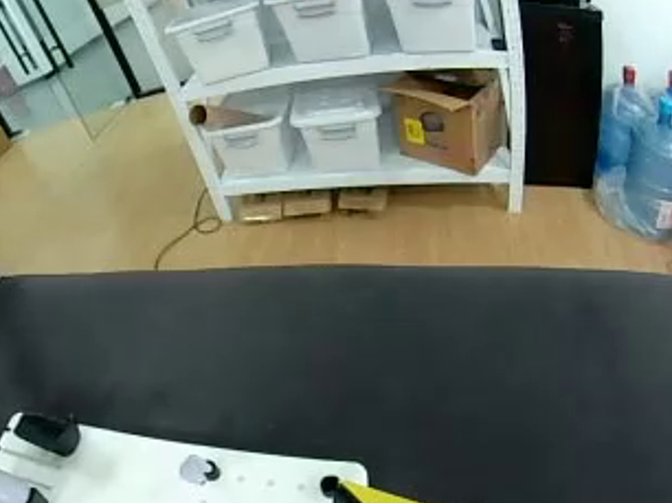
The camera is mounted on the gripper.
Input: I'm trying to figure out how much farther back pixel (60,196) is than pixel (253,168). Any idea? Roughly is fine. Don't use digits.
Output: Two feet
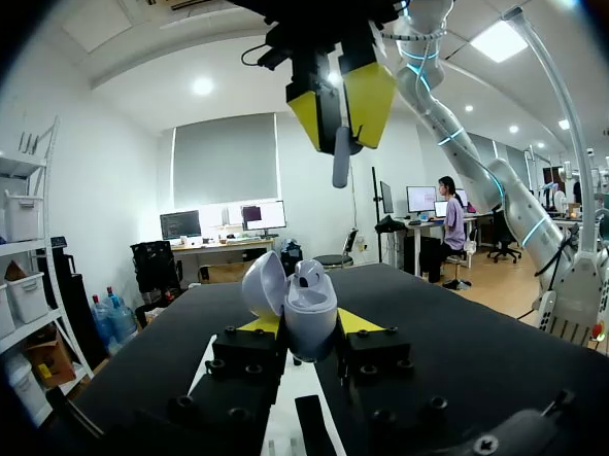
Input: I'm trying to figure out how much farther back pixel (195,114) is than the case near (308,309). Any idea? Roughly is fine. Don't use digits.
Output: Eight feet
